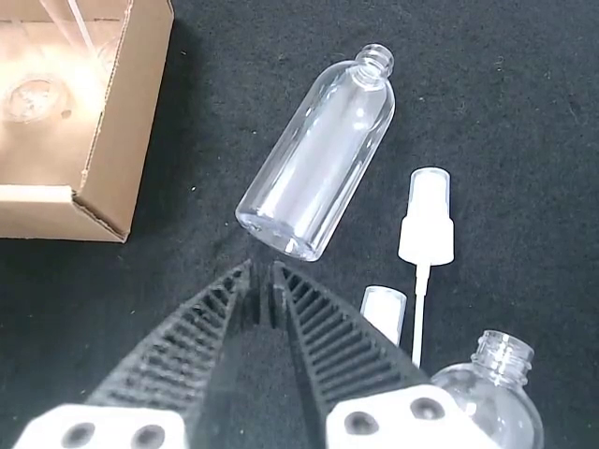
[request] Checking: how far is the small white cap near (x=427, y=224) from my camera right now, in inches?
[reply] 7.4
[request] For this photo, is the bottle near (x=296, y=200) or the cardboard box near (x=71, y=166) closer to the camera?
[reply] bottle
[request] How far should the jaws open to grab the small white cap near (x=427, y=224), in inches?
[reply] 0.7
